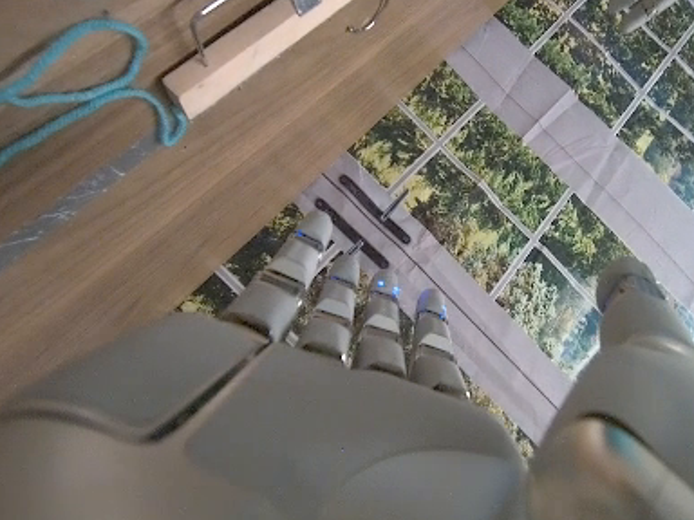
Prompt: Is it more than 700 millimetres from the camera to the spot at pixel (98, 219)?
Response: no

Prompt: Is it more than 600 millimetres from the camera to the spot at pixel (223, 6)?
Response: no

Prompt: Is it more than 350 millimetres from the camera to the spot at pixel (385, 168)?
Response: yes

Prompt: Is it more than 300 millimetres from the camera to the spot at pixel (447, 179)?
Response: yes

Prompt: Is it more than 170 millimetres from the camera to the spot at pixel (58, 132)?
Response: yes

